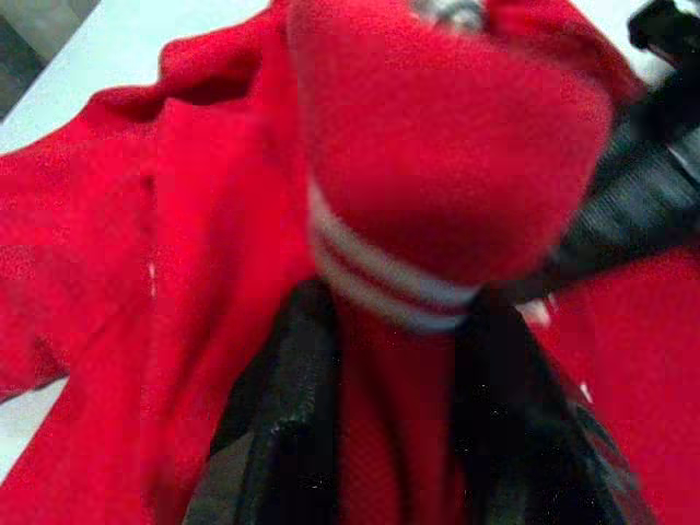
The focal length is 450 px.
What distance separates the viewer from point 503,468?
0.06m

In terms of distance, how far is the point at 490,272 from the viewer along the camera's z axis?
6.2cm

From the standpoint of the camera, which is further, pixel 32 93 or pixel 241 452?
pixel 32 93

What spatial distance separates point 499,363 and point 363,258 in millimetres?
24

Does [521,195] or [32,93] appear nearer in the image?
[521,195]

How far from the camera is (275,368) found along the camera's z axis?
63 millimetres

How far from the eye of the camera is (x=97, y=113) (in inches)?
7.10

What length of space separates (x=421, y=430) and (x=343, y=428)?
0.039ft

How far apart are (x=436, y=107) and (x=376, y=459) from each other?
0.05 m

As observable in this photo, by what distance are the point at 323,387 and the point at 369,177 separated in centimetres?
2.9

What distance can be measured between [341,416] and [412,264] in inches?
1.05

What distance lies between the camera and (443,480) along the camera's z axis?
66 millimetres

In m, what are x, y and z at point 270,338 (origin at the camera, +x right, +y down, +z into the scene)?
(-0.013, 0.012, 0.068)

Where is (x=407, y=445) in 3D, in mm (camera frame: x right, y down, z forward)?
(8, 27, 67)

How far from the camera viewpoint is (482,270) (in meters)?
0.06

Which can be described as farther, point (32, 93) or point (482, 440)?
point (32, 93)

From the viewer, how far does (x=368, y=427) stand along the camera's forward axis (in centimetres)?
6.9

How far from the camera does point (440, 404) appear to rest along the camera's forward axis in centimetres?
6.8

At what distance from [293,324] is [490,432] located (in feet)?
0.10

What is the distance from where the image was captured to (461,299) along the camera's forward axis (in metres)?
0.07

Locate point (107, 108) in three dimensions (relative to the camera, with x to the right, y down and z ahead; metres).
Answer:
(-0.100, -0.063, 0.180)
